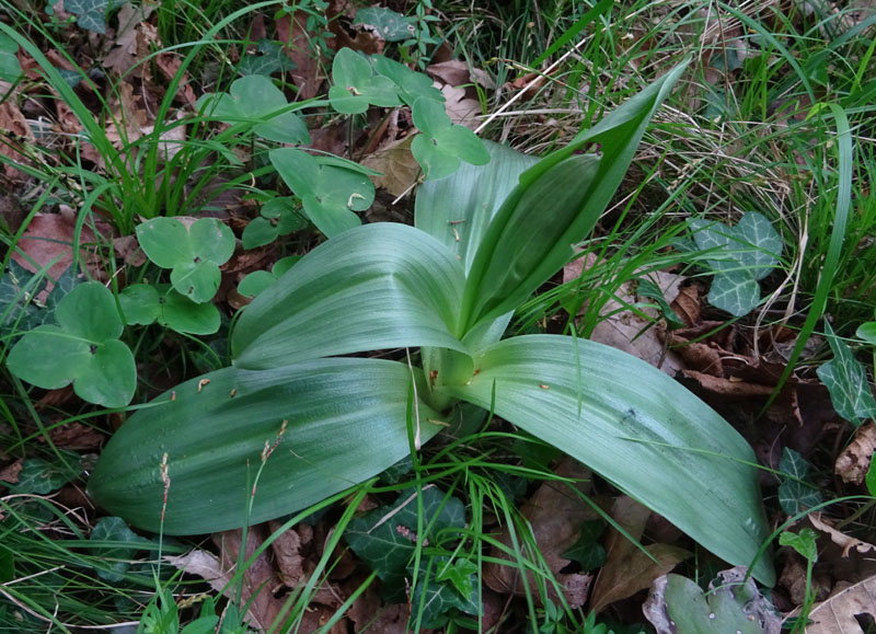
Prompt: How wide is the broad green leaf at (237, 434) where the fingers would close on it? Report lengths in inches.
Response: 2.9 in

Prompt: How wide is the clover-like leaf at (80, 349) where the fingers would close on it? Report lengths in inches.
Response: 2.1 in

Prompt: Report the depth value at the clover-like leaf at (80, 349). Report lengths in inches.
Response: 18.0 in

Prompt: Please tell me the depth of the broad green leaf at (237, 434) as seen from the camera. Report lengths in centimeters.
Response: 45.4 cm

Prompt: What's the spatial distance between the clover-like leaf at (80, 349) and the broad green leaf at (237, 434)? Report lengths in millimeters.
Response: 85 mm

